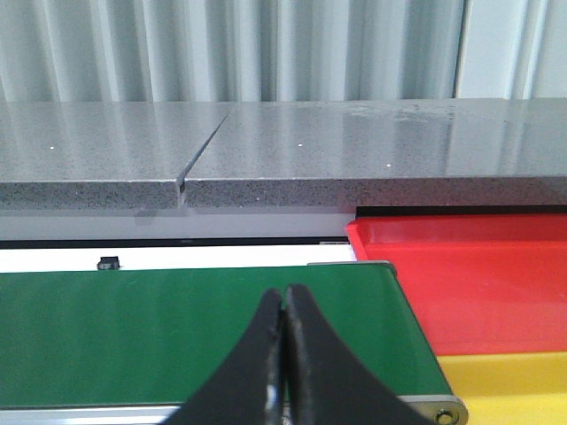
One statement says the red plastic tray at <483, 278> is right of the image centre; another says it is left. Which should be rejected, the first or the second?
the second

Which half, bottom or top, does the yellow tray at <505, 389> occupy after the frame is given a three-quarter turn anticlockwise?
bottom

